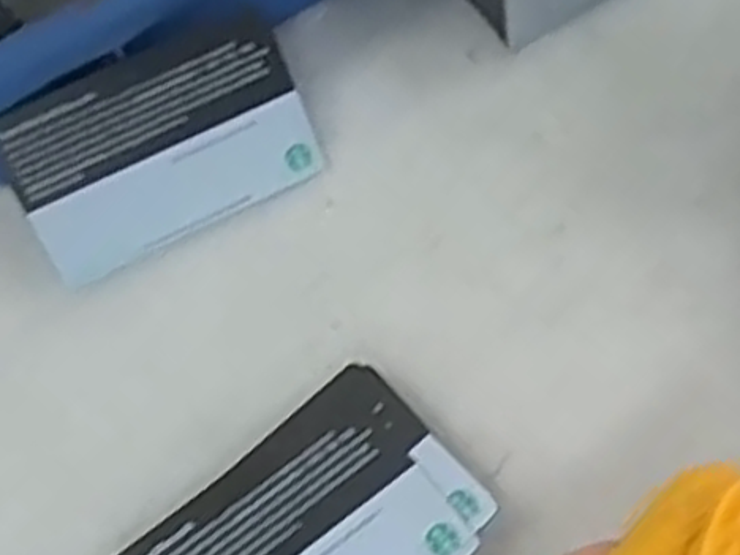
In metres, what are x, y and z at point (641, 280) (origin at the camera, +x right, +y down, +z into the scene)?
(0.076, 0.001, 0.312)

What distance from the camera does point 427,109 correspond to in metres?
0.338

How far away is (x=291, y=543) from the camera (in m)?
0.269

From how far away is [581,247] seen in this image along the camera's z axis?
0.316m

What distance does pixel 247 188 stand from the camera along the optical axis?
1.063 feet

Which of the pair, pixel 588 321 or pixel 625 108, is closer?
pixel 588 321

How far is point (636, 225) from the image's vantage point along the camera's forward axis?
31.9 centimetres

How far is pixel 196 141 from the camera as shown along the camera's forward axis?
0.319 m

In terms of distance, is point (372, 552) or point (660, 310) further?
point (660, 310)

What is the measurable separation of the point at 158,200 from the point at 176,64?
0.128 feet

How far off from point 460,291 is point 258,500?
8.3cm

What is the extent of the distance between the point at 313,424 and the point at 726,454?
11.2 centimetres

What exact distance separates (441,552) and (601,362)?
0.074 meters

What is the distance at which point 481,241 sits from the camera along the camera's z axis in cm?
31.7

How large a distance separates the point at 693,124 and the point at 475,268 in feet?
0.275

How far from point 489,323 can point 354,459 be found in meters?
0.058

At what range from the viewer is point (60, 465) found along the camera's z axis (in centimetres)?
29.6

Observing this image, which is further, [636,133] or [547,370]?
[636,133]

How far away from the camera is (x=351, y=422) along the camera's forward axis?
0.918ft

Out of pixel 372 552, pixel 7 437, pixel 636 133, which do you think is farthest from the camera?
pixel 636 133

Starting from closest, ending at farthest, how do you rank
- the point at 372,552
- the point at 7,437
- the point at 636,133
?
the point at 372,552 < the point at 7,437 < the point at 636,133

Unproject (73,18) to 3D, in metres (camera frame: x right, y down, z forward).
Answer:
(-0.078, -0.068, 0.288)

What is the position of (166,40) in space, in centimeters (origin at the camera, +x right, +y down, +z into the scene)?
(-5.7, -6.6, 30.5)
